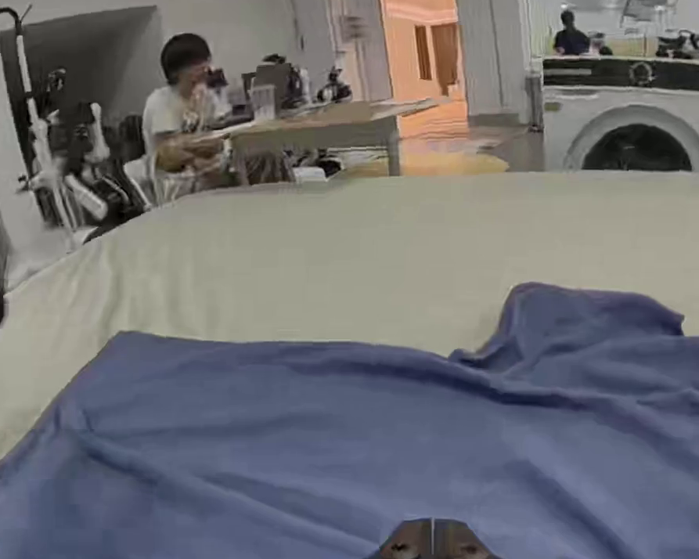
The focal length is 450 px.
Length of the straight line joining the surface at (157, 52) and the surface at (502, 380), in centimeters? Round it.
Answer: 551 cm
Could you estimate how much farther the surface at (157, 52) is from the camera than the surface at (610, 153), in centimeters? Round it.
Answer: 336 cm
The surface at (560, 274) or the surface at (228, 181), farther from camera?
Answer: the surface at (228, 181)
distance from camera to the surface at (200, 39), in centimeters? Round it.
Answer: 180 cm
